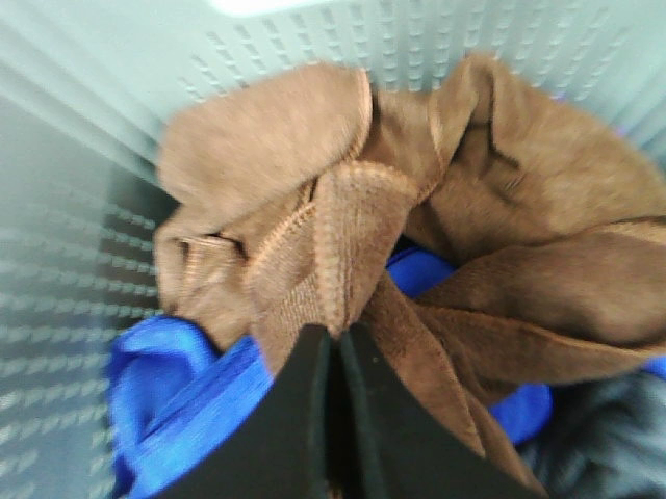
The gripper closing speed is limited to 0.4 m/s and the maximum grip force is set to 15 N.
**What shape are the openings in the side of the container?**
Small and rounded.

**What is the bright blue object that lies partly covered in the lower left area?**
It is a piece of blue fabric.

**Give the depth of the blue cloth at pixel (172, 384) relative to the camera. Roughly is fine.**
Around 0.21 m.

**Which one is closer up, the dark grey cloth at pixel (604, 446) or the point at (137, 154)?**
The dark grey cloth at pixel (604, 446).

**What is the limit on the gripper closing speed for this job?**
0.4 m/s

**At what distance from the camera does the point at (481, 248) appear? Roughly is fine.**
Around 0.21 m.

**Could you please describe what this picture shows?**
The picture shows a dark gripper reaching into a pale grey perforated basket that holds crumpled brown, blue and dark grey fabric.

